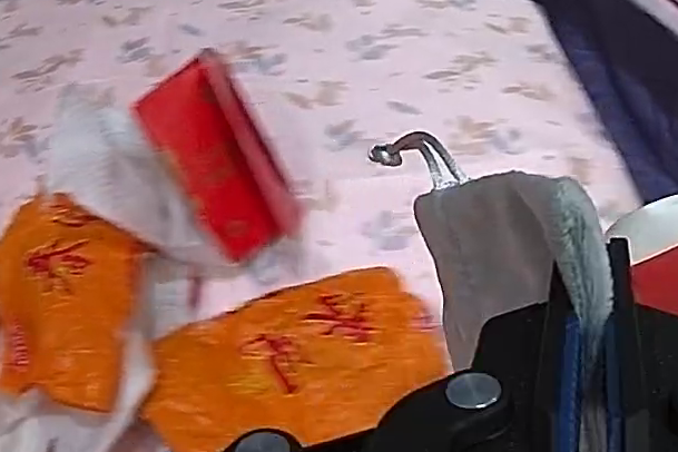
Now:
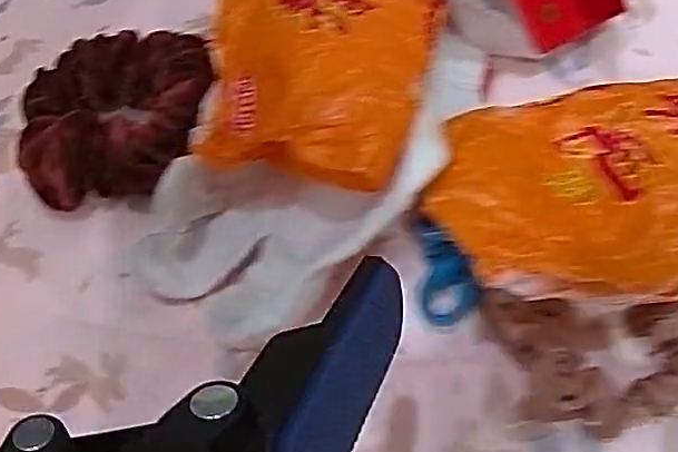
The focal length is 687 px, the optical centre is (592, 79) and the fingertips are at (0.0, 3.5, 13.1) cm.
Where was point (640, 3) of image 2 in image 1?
[325, 195]
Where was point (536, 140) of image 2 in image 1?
[224, 347]
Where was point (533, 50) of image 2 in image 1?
[228, 261]
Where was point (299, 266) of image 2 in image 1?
out of view
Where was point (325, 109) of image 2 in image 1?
[63, 359]
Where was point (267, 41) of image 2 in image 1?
[24, 299]
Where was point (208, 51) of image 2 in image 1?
out of view
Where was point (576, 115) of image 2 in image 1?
[252, 323]
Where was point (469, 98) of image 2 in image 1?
[180, 312]
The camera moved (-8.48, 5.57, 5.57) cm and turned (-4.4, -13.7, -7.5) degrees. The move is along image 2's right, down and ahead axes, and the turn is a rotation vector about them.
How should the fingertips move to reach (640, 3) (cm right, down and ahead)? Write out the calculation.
In image 1: (325, 195)
Lens distortion: too large to triangulate
Depth by eye ~ 31.8 cm
Right of the camera = (x - centre x) * depth / focal length = (640 - 592) * 31.8 / 687 = 2.2 cm
Down from the camera = (y - centre y) * depth / focal length = (3 - 79) * 31.8 / 687 = -3.5 cm
Offset = (right, down, depth) - fingertips = (2.2, -3.5, 31.8) - (0.0, 3.5, 13.1) = (2.2, -7.0, 18.7) cm
Between the fingers? no
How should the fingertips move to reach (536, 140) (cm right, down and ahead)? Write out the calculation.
In image 1: (224, 347)
Lens distortion: too large to triangulate
Depth by eye ~ 22.3 cm
Right of the camera = (x - centre x) * depth / focal length = (536 - 592) * 22.3 / 687 = -1.8 cm
Down from the camera = (y - centre y) * depth / focal length = (140 - 79) * 22.3 / 687 = 2.0 cm
Offset = (right, down, depth) - fingertips = (-1.8, 2.0, 22.3) - (0.0, 3.5, 13.1) = (-1.8, -1.5, 9.2) cm
Between the fingers? no
